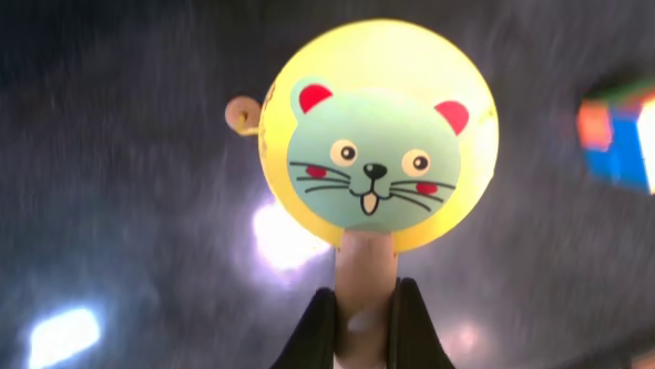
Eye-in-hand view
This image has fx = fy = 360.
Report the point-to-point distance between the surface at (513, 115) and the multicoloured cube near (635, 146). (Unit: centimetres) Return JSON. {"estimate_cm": 7.2}
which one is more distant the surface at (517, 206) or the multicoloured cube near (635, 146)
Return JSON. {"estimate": "surface at (517, 206)"}
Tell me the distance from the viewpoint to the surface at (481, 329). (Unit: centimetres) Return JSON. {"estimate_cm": 29.0}
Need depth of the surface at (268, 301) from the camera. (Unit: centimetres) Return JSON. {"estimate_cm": 27.2}
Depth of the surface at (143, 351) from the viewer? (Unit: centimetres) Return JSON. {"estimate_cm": 27.5}
